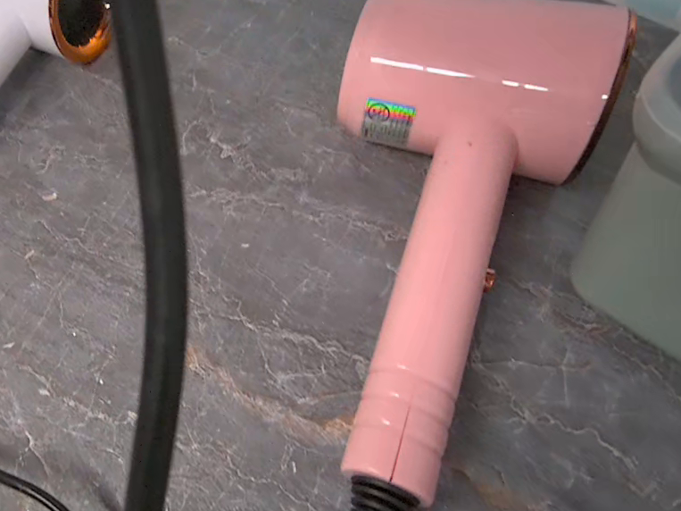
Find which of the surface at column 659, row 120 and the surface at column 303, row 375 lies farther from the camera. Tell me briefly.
The more distant is the surface at column 303, row 375.

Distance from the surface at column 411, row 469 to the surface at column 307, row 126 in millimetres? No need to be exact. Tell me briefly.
About 201 mm.

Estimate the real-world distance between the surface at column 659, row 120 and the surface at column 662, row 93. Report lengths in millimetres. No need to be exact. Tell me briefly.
Just about 9 mm.

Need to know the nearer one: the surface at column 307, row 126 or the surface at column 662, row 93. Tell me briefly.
The surface at column 662, row 93.

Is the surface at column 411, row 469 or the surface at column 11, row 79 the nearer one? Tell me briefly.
Looks like the surface at column 411, row 469.

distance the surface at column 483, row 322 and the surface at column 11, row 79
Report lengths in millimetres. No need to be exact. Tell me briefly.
About 324 mm.

